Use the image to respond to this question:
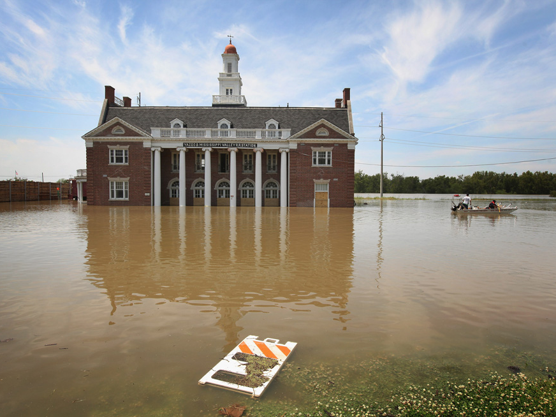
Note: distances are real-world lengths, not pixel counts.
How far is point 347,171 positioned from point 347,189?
6.36ft

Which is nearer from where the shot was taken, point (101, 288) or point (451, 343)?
point (451, 343)

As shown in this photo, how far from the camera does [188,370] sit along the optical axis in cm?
391

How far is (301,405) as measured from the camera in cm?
333

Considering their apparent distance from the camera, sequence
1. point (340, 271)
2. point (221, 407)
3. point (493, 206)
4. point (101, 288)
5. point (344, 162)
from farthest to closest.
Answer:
1. point (344, 162)
2. point (493, 206)
3. point (340, 271)
4. point (101, 288)
5. point (221, 407)

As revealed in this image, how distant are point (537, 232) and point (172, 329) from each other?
17.7m

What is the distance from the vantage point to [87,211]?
97.6ft

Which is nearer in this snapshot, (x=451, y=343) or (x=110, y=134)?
(x=451, y=343)

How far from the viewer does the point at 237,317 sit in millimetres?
5421

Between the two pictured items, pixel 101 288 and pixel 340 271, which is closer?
pixel 101 288

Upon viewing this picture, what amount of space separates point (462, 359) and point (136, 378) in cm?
363

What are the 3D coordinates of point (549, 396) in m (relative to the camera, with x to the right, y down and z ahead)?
(2.57, 1.78, 3.38)

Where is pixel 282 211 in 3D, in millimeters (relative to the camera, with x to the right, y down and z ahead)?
(434, 249, 32091)

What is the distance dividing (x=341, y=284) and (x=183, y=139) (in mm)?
35774

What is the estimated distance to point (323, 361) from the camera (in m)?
4.09

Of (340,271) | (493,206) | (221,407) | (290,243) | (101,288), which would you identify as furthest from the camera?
(493,206)

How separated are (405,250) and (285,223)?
960 cm

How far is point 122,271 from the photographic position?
8167mm

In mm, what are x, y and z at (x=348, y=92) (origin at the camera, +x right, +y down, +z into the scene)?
(8570, -14064, 43771)

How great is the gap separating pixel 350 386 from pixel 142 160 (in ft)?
131

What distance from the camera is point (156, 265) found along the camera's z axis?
8.75 metres

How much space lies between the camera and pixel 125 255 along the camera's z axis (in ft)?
32.9

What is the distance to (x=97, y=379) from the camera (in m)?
3.75
